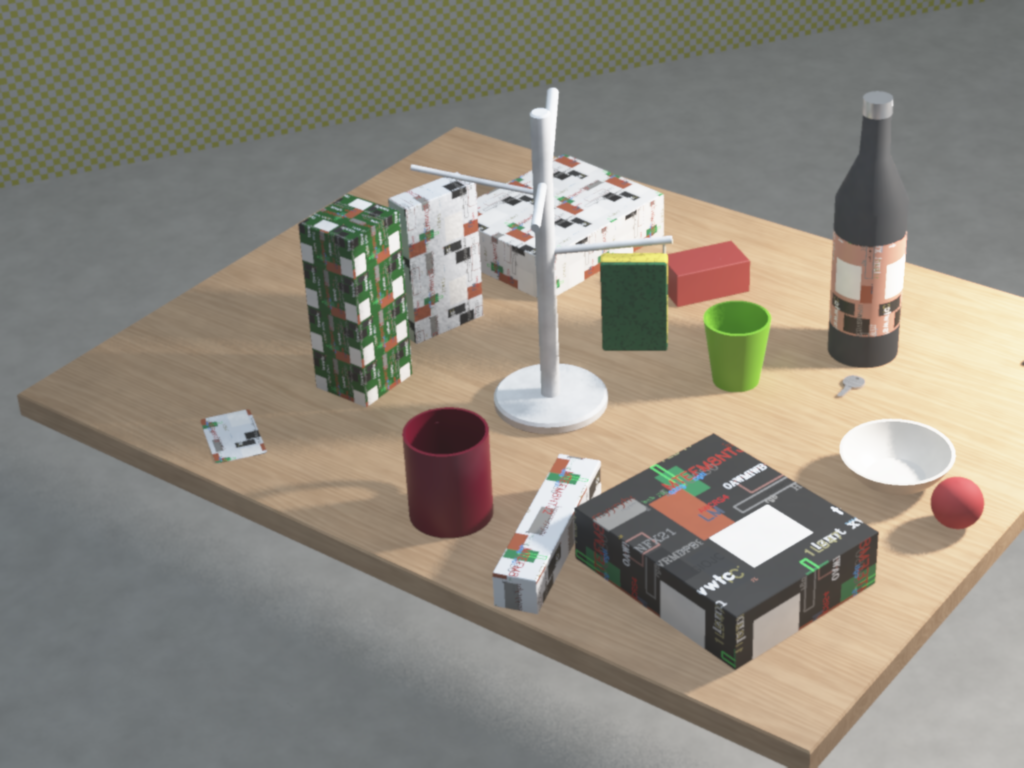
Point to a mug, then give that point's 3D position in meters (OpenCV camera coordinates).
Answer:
(448,472), at (-0.060, 0.084, 1.940)

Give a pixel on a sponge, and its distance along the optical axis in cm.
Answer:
(634, 301), 206.8 cm

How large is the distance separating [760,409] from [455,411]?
13.72 inches

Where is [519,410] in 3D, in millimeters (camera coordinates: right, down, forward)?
(8, 28, 2139)

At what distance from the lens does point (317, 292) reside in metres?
2.139

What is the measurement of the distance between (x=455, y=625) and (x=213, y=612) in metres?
0.383

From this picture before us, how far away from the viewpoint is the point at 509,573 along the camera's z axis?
1.871m

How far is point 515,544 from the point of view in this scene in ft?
6.256

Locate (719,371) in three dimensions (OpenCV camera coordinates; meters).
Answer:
(0.219, -0.013, 2.166)

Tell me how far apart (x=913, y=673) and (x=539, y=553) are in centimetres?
128.6

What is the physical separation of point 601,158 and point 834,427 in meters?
2.391

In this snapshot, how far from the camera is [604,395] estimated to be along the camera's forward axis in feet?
7.074

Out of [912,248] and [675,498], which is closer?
[675,498]

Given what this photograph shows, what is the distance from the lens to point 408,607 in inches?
125.70

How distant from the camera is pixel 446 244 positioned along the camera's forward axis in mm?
2246

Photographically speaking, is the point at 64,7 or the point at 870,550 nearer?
the point at 870,550

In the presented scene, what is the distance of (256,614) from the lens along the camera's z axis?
3.194m

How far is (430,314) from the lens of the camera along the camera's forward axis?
2.275 m
